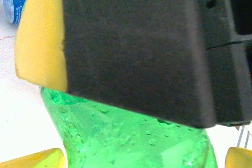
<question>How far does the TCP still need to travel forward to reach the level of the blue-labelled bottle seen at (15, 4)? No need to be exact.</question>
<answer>Estimated 0.21 m.</answer>
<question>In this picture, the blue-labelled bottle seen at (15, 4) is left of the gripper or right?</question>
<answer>Left, judging by the image.</answer>
